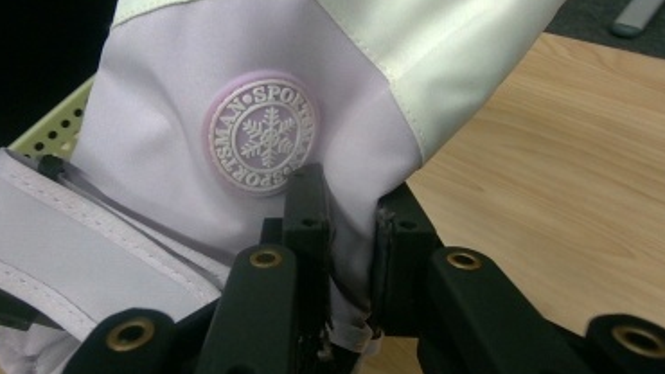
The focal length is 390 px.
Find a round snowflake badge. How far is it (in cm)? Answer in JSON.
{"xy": [263, 123], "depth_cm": 9.5}
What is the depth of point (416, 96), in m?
0.090
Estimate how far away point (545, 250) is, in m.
0.265
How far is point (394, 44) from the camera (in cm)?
9.2
